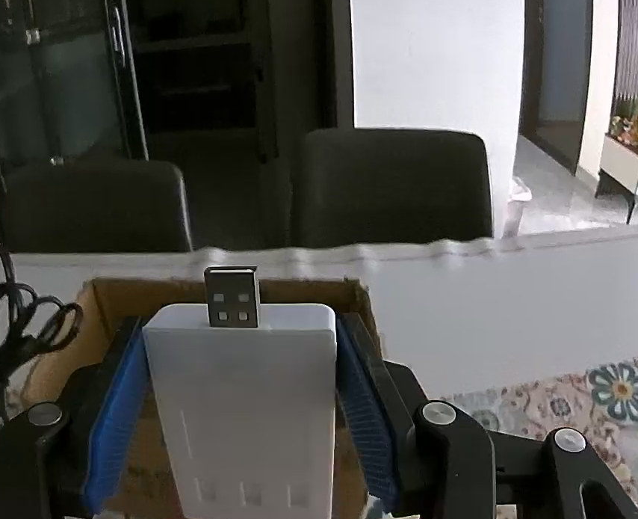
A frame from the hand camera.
Question: Camera-to-spot at 410,102 range?
Answer: 141 centimetres.

Question: Distance of the spot at 442,195 from the lens?
Answer: 83 centimetres.

Question: So how far away from us is the spot at 215,27 in this picture?
Answer: 277 centimetres.

Question: In this picture, how far from the camera is the spot at 613,114?
Answer: 225 centimetres.

